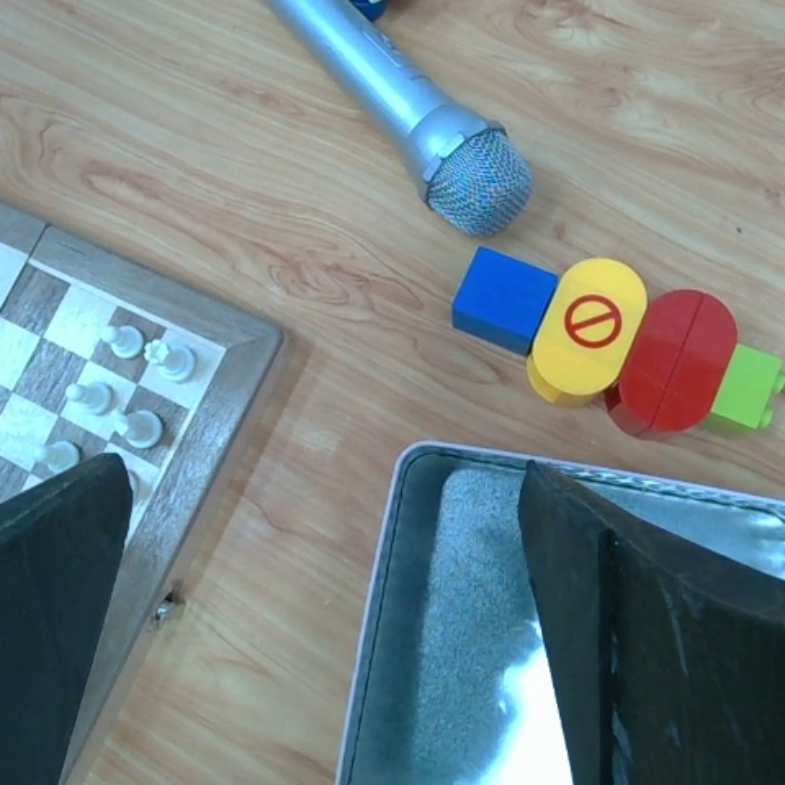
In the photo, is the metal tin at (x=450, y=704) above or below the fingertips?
Below.
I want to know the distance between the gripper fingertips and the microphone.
About 0.208 m.
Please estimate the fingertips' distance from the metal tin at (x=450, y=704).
About 0.209 m.
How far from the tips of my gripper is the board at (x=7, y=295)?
About 0.280 m.
